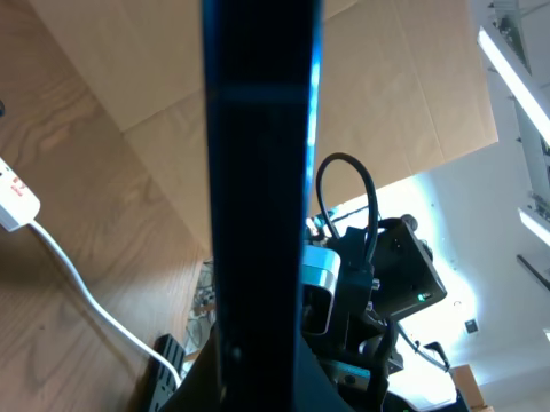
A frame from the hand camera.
Q: From the camera's point of view, which is nearer: point column 63, row 167 or point column 54, row 373?
A: point column 54, row 373
Q: From the camera's point of view, which is nearer: point column 502, row 293 or point column 548, row 32?
A: point column 548, row 32
Q: From the camera's point of view, which is nearer: point column 154, row 277 or point column 547, row 370?
A: point column 154, row 277
